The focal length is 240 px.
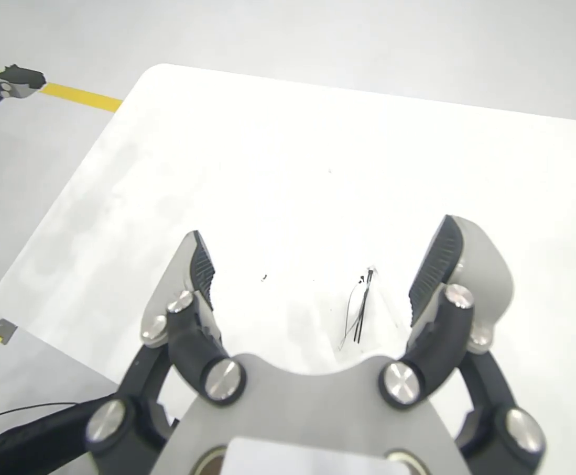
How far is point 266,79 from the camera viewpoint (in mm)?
488

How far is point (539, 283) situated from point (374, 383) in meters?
0.378

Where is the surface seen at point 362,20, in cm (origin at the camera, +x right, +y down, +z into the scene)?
(47.9, -139.6, 132.4)

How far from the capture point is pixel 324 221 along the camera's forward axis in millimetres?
373

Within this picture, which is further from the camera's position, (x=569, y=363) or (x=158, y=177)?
(x=158, y=177)

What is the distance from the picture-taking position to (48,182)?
158.2 centimetres

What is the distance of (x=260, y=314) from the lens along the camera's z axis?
36.3 cm

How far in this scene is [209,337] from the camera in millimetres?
80

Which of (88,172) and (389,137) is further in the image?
(88,172)

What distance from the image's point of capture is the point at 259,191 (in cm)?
41.7

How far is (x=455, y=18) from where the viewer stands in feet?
3.826

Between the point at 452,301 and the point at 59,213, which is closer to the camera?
the point at 452,301

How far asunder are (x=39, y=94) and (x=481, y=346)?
2812mm

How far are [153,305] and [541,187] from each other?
481 mm

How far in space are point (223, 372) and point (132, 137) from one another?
2.007 feet

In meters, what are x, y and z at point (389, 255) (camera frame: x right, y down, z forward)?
(0.152, 0.025, 0.334)

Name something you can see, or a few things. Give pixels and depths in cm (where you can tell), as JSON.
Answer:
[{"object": "desk", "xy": [273, 141], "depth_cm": 43.9}, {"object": "zip tie", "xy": [359, 306]}]

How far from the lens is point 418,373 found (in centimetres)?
6.1
